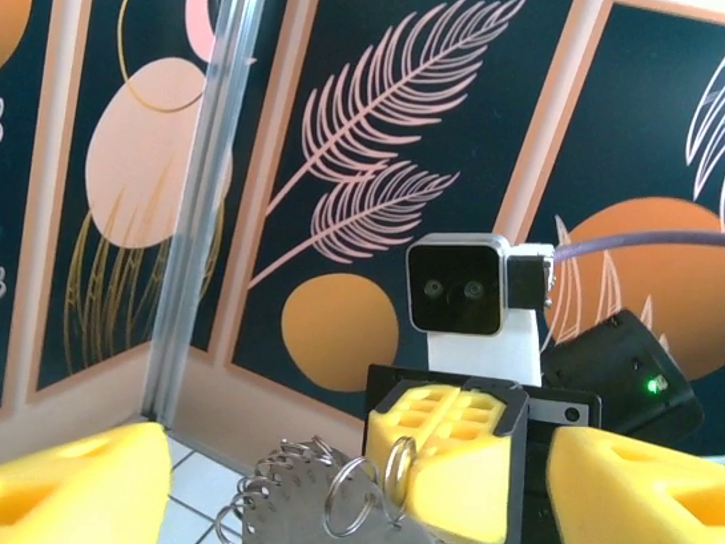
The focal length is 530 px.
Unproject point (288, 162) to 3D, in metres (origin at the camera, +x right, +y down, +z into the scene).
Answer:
(-0.105, -0.153, 0.733)

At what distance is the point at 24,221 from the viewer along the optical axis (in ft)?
1.693

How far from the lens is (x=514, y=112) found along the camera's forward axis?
635 mm

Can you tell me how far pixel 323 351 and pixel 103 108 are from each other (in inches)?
16.88

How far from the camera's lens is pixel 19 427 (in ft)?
1.988

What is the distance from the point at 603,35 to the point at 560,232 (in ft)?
0.750

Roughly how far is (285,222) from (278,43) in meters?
0.245

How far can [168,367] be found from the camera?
0.832 m

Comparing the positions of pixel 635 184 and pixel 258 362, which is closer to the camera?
pixel 635 184

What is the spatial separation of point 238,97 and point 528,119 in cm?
39.0

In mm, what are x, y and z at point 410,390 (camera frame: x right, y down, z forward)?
(19, 48, 214)

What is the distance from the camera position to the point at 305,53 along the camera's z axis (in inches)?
27.36

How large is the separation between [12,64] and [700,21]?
0.687 meters

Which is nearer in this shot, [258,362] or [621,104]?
[621,104]

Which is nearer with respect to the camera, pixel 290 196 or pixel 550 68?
pixel 550 68

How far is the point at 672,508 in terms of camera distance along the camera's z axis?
66 mm

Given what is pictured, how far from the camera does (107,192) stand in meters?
0.608

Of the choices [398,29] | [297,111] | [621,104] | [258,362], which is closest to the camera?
[621,104]

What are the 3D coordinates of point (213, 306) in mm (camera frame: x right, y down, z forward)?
(-232, 53, 814)

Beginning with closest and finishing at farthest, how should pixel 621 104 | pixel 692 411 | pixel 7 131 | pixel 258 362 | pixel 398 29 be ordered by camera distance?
pixel 692 411
pixel 7 131
pixel 621 104
pixel 398 29
pixel 258 362

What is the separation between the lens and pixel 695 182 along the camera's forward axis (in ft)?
1.952

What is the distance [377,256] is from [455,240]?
1.611ft

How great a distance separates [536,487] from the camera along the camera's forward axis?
0.216m
